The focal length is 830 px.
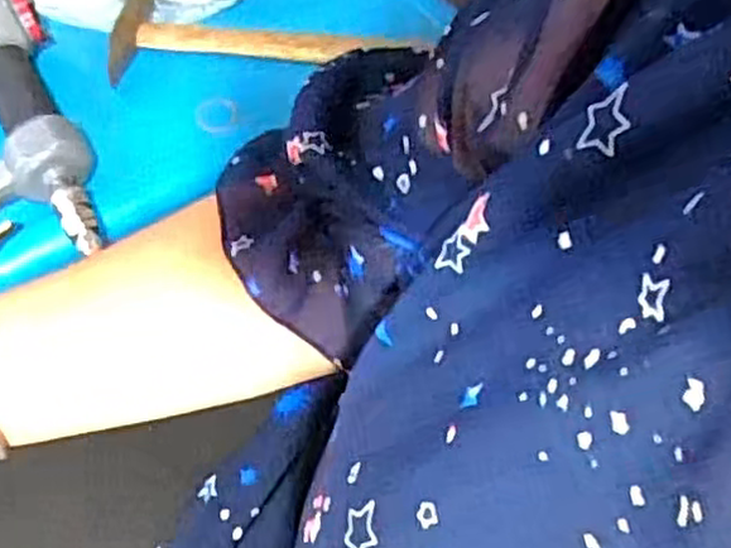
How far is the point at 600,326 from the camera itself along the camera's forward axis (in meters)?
0.207

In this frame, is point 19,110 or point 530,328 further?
point 19,110

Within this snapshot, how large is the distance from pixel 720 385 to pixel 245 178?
229mm

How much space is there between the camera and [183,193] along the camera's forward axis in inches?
22.35

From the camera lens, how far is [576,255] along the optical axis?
226 millimetres

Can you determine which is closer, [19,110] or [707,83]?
[707,83]

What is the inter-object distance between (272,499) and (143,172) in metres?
0.260

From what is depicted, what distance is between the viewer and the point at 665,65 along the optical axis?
7.91 inches

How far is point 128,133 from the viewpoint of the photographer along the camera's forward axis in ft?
1.908

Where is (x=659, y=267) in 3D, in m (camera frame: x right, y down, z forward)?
(0.062, -0.002, 0.200)

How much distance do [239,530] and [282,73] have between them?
0.341 m

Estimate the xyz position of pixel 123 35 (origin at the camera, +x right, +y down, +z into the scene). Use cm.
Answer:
(-19.2, -18.9, 62.0)

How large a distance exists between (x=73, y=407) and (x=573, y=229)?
0.730 ft

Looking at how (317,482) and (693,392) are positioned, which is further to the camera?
(317,482)

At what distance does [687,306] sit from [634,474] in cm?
3.7

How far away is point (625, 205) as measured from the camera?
21.6 cm

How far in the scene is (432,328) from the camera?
0.265 meters

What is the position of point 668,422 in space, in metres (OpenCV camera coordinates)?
(0.059, 0.029, 0.188)

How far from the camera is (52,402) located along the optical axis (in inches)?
13.31

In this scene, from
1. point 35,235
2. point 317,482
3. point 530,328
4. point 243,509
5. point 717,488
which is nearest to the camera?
point 717,488

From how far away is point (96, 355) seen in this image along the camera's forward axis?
0.342m

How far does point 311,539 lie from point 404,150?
13.4cm

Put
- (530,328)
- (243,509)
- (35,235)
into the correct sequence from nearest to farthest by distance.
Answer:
(530,328) → (243,509) → (35,235)
